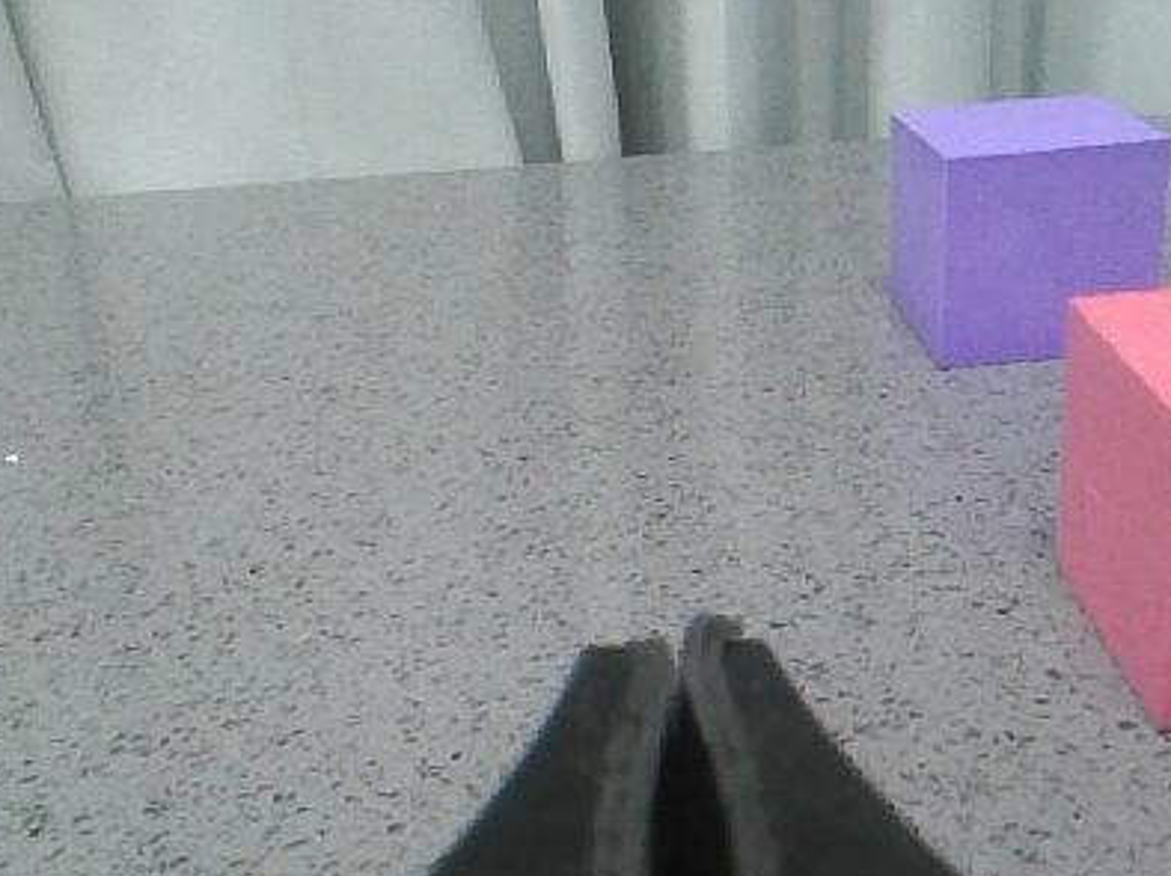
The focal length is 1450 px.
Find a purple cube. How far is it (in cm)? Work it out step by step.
Location: (1029, 200)
Opposite edges: (896, 231), (1163, 231)
Size in pixels = 1163 − 896 = 267 px
Physical size ≈ 7.5 cm
Depth = focal length × physical size / size in pixels = 1450 × 7.5 / 267 = 40.7 cm
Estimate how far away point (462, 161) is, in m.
0.641
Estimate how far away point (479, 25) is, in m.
0.620
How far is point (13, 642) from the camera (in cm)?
30.0
